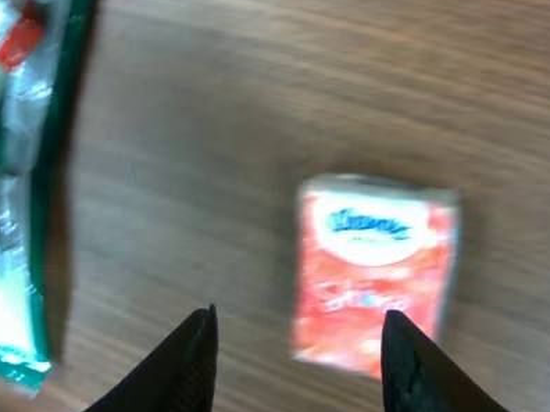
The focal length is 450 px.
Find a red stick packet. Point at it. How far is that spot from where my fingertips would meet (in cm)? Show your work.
Where the fingertips would meet: pixel (297, 332), depth ≈ 9.5 cm
Red stick packet: pixel (378, 225), depth ≈ 15.5 cm
Forward = object depth − fingertip depth = 15.5 − 9.5 = 6.0 cm
Right of the fingertips ≈ 2.8 cm
Down from the fingertips ≈ -1.5 cm
Distance = √(forward² + right² + down²) = √(6.0² + 2.8² + (-1.5)²) = 6.8 cm
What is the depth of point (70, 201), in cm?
22.5
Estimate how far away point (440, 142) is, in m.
0.171
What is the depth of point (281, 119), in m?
0.186
